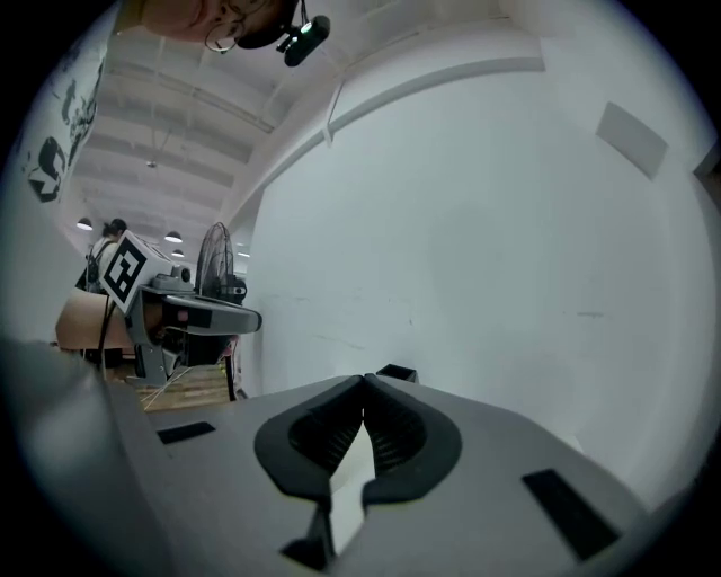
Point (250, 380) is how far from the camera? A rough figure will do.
Approx. 120 centimetres
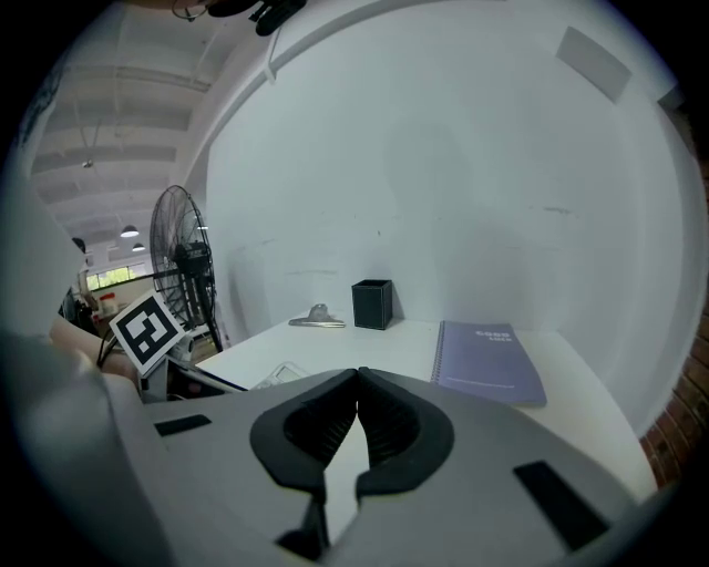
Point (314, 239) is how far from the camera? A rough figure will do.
Approx. 60 centimetres
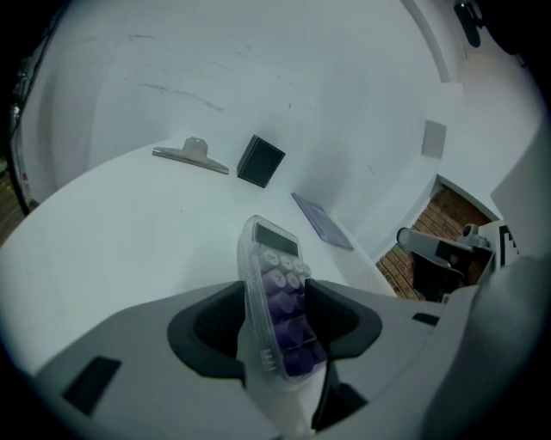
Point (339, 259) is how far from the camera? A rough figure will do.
Approx. 32 centimetres
